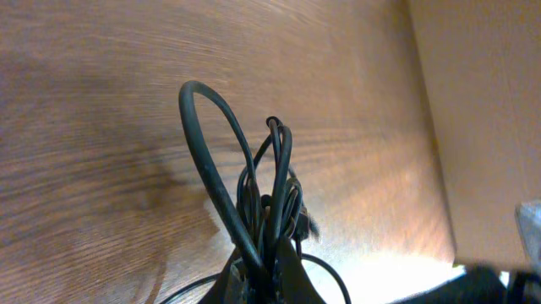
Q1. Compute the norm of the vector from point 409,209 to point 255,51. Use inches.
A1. 17.4

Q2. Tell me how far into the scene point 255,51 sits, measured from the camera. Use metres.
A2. 0.269

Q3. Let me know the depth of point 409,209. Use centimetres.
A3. 53.4

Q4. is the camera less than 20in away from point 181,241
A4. yes

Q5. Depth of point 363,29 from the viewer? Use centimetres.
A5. 50.1

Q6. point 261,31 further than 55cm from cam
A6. no

